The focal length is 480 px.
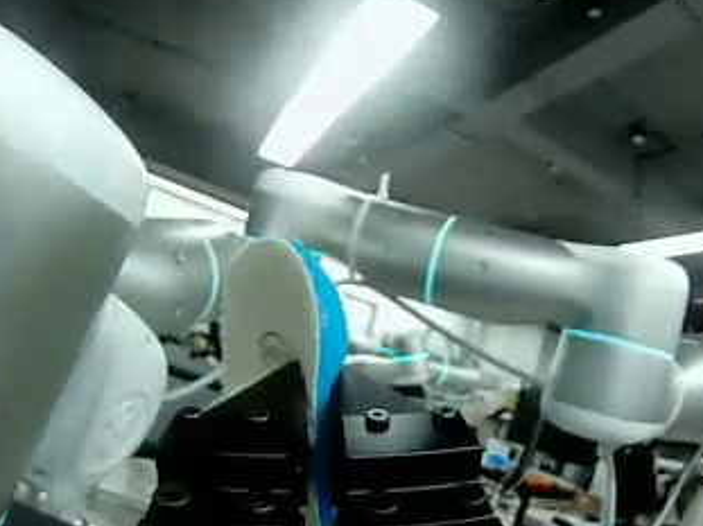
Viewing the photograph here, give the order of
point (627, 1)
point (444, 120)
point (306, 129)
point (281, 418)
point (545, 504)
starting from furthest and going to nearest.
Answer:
point (444, 120), point (306, 129), point (545, 504), point (627, 1), point (281, 418)

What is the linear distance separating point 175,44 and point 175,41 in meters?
0.03

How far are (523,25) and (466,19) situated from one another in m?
0.30

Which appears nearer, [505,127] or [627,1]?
[627,1]

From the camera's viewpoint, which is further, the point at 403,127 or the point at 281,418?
the point at 403,127

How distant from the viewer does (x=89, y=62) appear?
3.42m

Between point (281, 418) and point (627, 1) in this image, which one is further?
point (627, 1)

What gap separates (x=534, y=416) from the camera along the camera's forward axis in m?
2.03

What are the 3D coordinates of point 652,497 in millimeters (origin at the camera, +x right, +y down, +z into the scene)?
(2368, 1930, 2888)

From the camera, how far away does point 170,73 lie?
3.37m

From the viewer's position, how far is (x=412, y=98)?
3.02 meters

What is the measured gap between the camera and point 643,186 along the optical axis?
10.407 feet

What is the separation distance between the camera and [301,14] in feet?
8.10

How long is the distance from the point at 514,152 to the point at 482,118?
684mm

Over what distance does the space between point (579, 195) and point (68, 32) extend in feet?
14.39

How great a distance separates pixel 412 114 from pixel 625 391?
3.05m

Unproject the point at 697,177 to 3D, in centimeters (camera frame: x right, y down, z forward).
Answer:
(258.0, -52.7, 282.7)

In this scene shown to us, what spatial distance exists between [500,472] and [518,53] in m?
2.16

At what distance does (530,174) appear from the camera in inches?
137.75

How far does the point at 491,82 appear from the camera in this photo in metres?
2.52

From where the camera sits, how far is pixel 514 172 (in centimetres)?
353.1

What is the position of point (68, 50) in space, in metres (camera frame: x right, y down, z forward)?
(-2.427, -1.767, 3.284)

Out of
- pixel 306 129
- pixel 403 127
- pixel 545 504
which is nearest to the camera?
pixel 545 504
